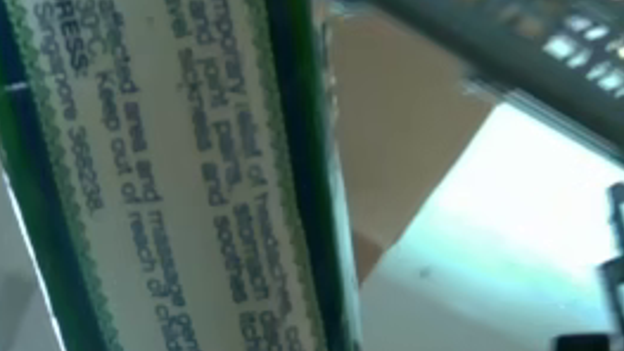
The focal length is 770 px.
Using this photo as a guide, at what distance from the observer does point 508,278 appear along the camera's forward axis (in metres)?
2.494

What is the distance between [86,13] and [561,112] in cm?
47.6

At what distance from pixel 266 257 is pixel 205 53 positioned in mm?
15

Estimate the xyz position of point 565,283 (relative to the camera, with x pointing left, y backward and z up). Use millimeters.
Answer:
(-806, -2520, -343)

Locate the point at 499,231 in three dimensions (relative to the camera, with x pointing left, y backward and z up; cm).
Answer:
(-58.1, -245.3, -17.3)

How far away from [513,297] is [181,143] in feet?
8.440

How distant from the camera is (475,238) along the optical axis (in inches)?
96.34

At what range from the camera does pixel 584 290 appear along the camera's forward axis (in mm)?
2529

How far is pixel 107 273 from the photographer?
55 mm

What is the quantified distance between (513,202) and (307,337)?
2.458 meters

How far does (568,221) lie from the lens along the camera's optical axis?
2.468 metres

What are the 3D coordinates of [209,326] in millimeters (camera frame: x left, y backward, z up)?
(7, -56, -11)

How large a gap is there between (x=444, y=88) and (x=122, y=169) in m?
0.967

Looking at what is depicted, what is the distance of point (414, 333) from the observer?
249.0cm

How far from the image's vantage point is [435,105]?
3.289ft

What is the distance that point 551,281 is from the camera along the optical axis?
2.513 metres

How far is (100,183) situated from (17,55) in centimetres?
1.1

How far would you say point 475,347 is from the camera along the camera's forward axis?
253.0cm
